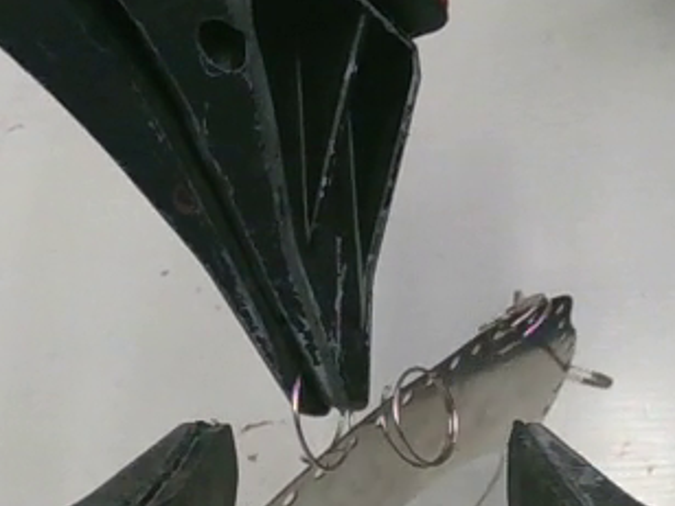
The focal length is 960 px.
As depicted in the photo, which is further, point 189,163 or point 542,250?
point 542,250

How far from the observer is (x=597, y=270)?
0.458 metres

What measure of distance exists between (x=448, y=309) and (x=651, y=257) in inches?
4.00

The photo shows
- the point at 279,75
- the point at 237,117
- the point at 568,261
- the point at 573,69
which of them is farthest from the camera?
the point at 573,69

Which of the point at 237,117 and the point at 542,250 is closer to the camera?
the point at 237,117

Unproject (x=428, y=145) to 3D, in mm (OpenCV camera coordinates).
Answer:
(49, -57, 517)

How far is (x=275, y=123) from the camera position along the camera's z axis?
189mm

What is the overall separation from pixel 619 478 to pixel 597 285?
0.308ft

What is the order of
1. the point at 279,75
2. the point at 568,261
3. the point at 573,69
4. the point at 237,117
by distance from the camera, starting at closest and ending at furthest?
the point at 237,117 < the point at 279,75 < the point at 568,261 < the point at 573,69

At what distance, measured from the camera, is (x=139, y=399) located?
50.6cm

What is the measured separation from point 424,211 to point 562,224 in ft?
0.237

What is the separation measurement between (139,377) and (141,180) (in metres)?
0.346

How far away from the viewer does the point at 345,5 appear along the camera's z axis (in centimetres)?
19.4

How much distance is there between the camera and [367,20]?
0.653 feet

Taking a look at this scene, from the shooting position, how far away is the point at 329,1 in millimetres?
193

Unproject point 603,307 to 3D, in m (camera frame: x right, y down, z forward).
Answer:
(0.127, 0.026, 0.450)

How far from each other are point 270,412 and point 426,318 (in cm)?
9.2

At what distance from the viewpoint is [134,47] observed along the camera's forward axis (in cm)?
17.0

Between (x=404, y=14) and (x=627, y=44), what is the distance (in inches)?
13.10

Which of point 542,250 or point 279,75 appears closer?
point 279,75

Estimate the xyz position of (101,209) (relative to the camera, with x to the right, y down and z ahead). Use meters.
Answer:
(-0.137, -0.025, 0.565)

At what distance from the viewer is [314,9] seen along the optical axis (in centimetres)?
19.3

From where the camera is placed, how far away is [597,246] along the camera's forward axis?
1.520 feet
